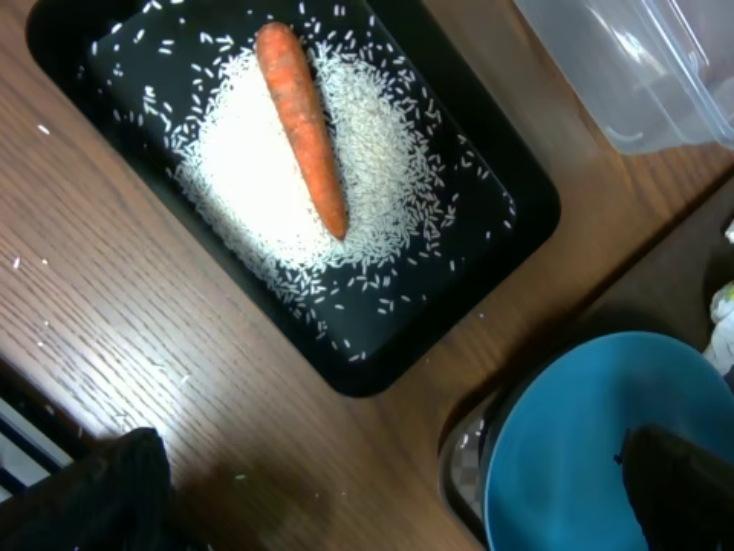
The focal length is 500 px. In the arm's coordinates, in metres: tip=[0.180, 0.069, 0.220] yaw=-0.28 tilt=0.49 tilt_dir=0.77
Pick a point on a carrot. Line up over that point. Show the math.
Carrot: pixel (282, 55)
Going straight down, the gripper lands at: (297, 318)
Error right in the picture ≈ -0.011 m
Error up in the picture ≈ 0.152 m
Picture right, in the arm's axes = (cos(yaw), sin(yaw)) = (cos(-0.28), sin(-0.28)) = (0.961, -0.276)
Picture up, in the arm's axes = (-sin(yaw), cos(yaw)) = (0.276, 0.961)
Move = error right × picture right + error up × picture up = -0.011 × (0.961, -0.276) + 0.152 × (0.276, 0.961) = (0.031, 0.149) m
Goal = tip + move = (0.180, 0.069) + (0.031, 0.149) = (0.211, 0.218) m
Length of the move = √(0.031² + 0.149²) = 0.152 m
Lined up to begin with (within 0.02 m)? 0.152 ≥ 0.02, so no
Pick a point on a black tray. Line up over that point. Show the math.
Black tray: pixel (513, 196)
Going straight down, the gripper lands at: (297, 318)
Error right in the picture ≈ 0.145 m
Error up in the picture ≈ 0.081 m
Picture right, in the arm's axes = (cos(yaw), sin(yaw)) = (cos(-0.28), sin(-0.28)) = (0.961, -0.276)
Picture up, in the arm's axes = (-sin(yaw), cos(yaw)) = (0.276, 0.961)
Move = error right × picture right + error up × picture up = 0.145 × (0.961, -0.276) + 0.081 × (0.276, 0.961) = (0.162, 0.038) m
Goal = tip + move = (0.180, 0.069) + (0.162, 0.038) = (0.342, 0.107) m
Length of the move = √(0.162² + 0.038²) = 0.166 m
Lined up to begin with (within 0.02 m)? 0.166 ≥ 0.02, so no
